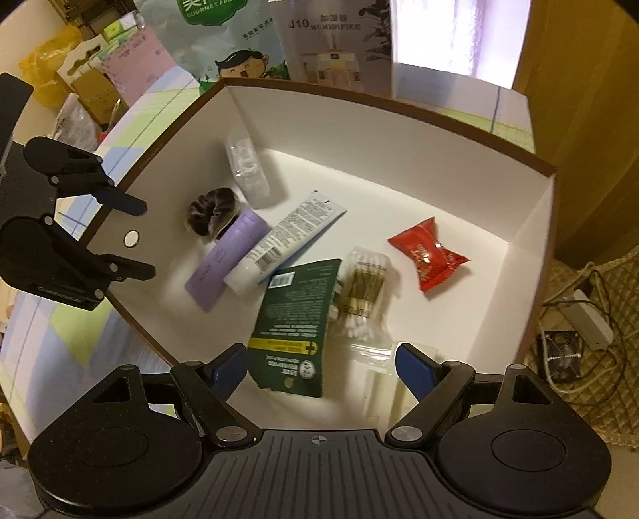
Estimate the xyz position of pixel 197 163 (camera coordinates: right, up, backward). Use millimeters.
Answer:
(-136, 127, -300)

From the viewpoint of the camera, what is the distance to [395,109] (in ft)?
0.671

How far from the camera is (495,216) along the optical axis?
0.787 feet

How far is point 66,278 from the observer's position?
137mm

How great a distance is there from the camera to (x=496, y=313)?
0.206 m

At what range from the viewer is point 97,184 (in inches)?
7.36

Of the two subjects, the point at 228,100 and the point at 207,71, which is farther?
the point at 207,71

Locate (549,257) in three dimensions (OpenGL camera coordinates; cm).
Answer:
(13.9, 1.1, -14.0)

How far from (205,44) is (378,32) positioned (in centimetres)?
21.9

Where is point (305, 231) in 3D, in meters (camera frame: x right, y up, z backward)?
(-0.013, 0.043, -0.287)

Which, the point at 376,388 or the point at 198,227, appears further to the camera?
the point at 198,227

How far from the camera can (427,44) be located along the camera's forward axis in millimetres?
917

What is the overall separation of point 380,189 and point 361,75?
0.145 meters

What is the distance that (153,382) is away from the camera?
78 millimetres

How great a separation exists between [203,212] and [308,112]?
0.494 feet

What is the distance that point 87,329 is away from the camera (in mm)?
309

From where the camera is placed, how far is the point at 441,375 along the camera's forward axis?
0.300 feet

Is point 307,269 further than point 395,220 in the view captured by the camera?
No

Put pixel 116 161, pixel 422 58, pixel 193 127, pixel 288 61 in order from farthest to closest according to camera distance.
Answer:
1. pixel 422 58
2. pixel 116 161
3. pixel 288 61
4. pixel 193 127

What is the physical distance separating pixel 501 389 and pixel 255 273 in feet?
0.756

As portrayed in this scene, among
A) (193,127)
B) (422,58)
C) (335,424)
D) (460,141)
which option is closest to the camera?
(460,141)

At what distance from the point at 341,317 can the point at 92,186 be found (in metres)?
0.236

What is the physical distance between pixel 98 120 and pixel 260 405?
4.648 ft
